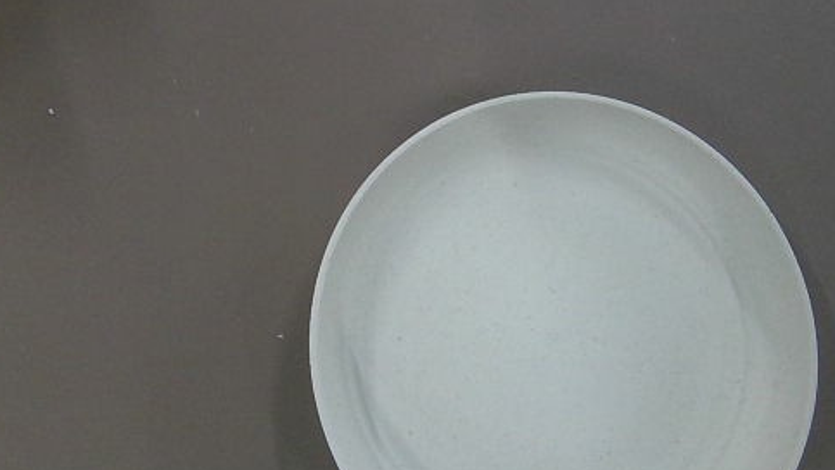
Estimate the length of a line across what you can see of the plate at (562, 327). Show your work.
Real size ≈ 20.1 cm
Opposite edges: (310, 349), (815, 349)
Size in the image = 815 − 310 = 505 px
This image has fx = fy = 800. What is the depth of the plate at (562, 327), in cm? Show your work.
Distance from the camera = focal length × real size ÷ size in the image = 800 × 20.1 ÷ 505 = 31.8 cm
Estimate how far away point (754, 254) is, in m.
0.332
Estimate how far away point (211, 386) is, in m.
0.319
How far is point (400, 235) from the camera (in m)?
0.327
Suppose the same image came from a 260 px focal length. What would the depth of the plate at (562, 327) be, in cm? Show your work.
Distance from the camera = focal length × real size ÷ size in the image = 260 × 20.1 ÷ 505 = 10.3 cm
